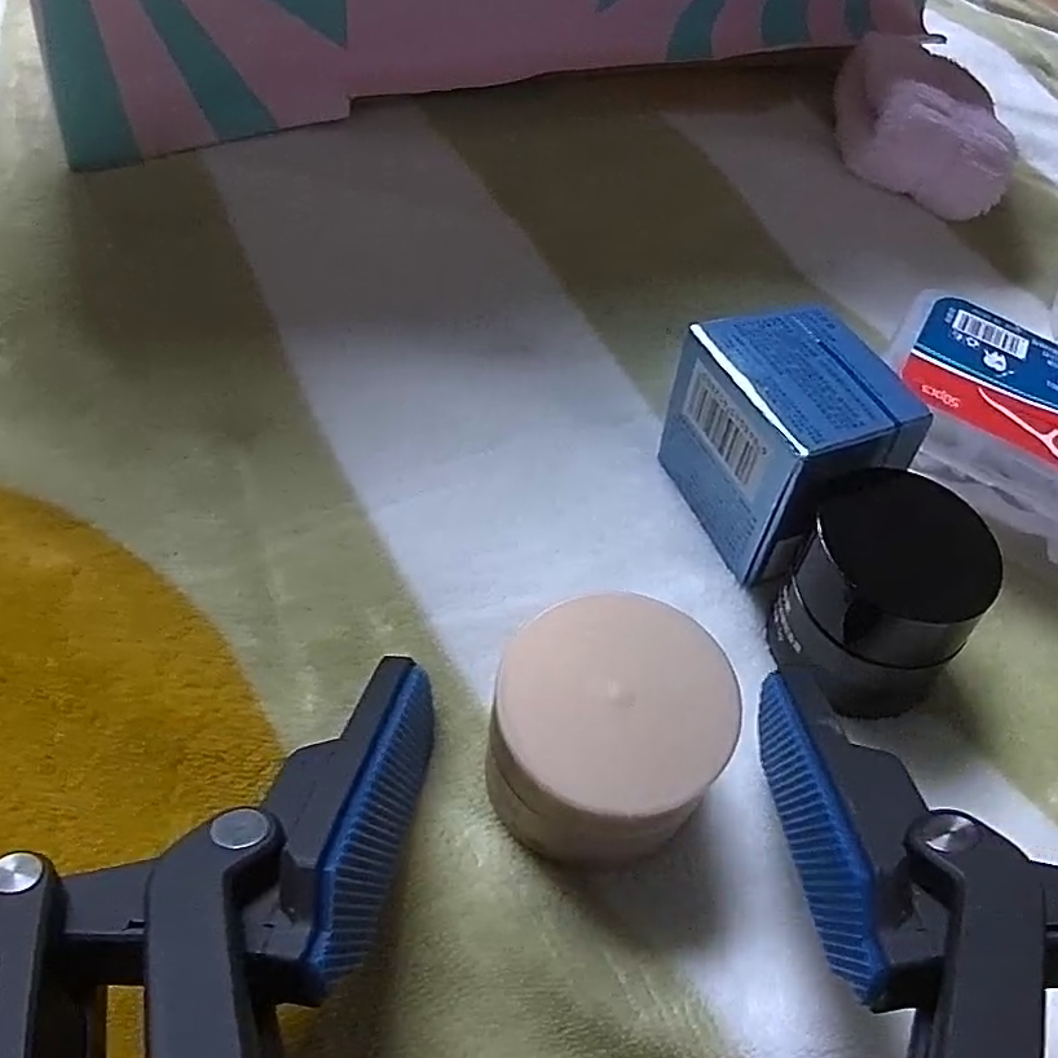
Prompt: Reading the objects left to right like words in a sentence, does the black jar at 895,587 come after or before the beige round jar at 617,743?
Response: After

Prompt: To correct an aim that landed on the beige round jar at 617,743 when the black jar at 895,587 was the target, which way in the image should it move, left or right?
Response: Right

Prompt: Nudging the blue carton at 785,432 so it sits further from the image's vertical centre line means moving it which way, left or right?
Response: Right

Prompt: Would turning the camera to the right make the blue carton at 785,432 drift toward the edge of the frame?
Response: No

